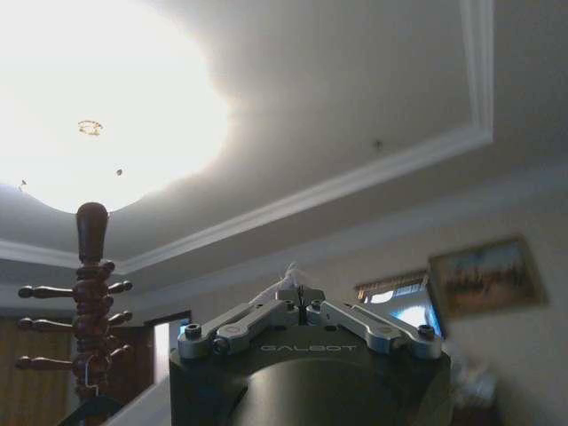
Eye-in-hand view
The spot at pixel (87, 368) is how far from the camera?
854 mm
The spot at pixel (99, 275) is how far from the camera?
966 mm
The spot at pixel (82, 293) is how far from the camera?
934 mm
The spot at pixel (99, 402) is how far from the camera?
833 mm
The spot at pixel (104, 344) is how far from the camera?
912 mm
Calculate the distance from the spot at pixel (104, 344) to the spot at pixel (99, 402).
139 mm
